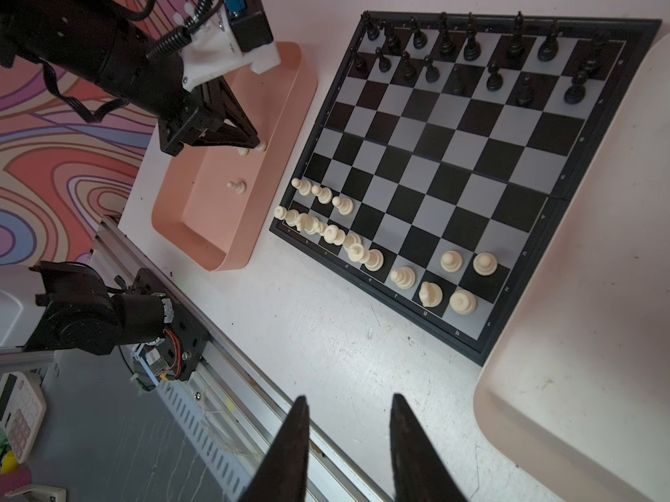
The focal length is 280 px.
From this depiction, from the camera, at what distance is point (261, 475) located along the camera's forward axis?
6.3 cm

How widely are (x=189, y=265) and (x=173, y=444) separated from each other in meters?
0.22

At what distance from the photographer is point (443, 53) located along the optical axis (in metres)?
0.25

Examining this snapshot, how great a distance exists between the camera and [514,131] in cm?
21.3

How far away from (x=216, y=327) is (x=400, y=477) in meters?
0.36

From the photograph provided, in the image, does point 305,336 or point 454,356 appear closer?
point 454,356

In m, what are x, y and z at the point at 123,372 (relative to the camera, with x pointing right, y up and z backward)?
(-0.336, -0.182, -0.465)

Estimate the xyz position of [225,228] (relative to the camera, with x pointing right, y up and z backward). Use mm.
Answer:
(-151, 30, -397)

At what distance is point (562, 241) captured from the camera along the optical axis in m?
0.20

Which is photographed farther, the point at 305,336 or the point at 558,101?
the point at 305,336

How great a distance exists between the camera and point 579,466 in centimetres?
18.0

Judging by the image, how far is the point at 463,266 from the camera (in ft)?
0.71

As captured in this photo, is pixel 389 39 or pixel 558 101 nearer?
pixel 558 101

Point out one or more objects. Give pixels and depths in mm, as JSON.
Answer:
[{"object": "white tray", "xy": [655, 260], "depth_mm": 174}]

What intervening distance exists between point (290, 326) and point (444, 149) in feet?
0.76

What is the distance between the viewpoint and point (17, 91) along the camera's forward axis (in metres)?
0.45

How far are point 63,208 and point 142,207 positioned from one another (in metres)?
0.16

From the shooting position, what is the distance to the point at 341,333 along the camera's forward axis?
0.936 ft
